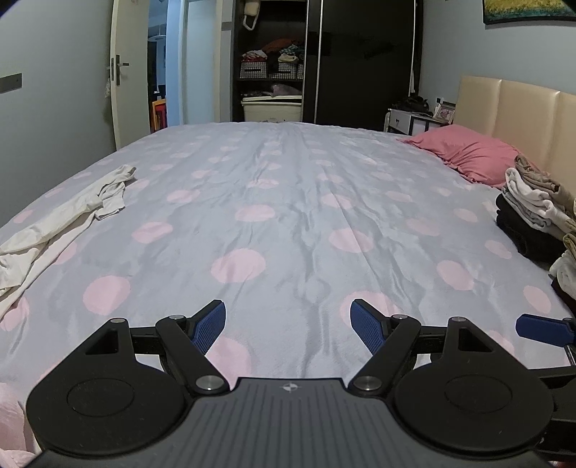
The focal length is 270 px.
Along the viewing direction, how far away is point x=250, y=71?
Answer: About 224 centimetres
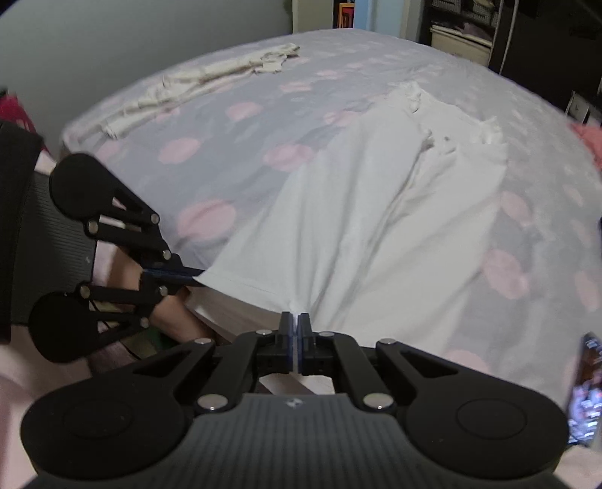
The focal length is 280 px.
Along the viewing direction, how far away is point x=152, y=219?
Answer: About 19 centimetres
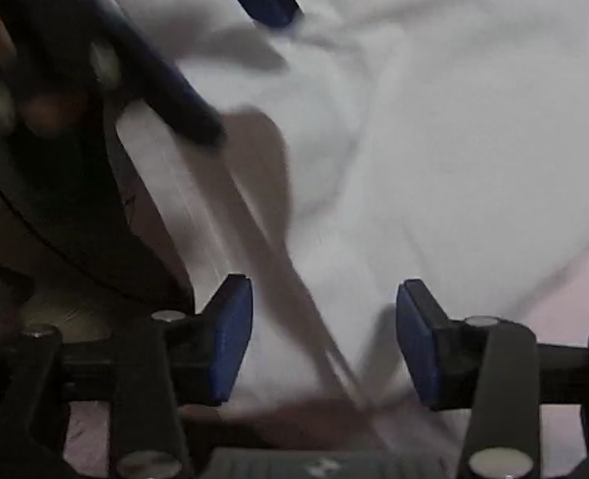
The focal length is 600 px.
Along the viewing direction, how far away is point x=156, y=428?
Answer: About 7 centimetres
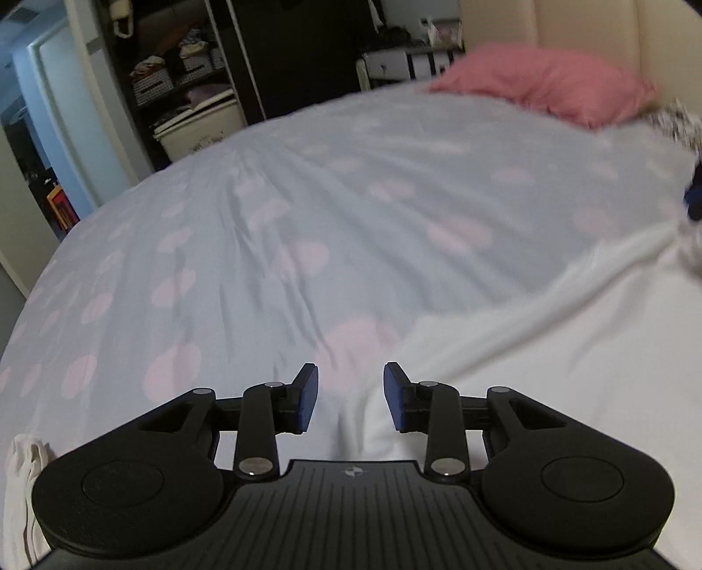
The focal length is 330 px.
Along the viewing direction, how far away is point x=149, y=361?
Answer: About 29 centimetres
